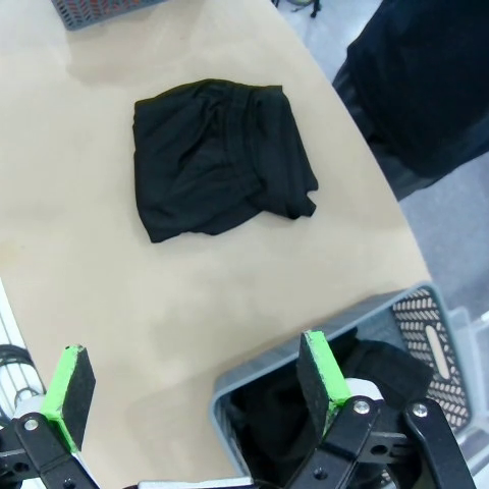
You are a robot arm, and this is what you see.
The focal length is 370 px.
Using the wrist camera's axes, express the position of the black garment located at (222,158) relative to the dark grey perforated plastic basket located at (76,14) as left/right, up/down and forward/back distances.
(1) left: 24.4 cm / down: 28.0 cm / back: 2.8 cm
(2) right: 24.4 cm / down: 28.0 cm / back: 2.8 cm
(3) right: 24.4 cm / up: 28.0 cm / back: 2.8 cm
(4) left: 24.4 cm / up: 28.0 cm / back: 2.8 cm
(2) right: 24.4 cm / down: 28.0 cm / back: 2.8 cm
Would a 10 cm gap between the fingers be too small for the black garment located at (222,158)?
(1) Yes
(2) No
(1) Yes
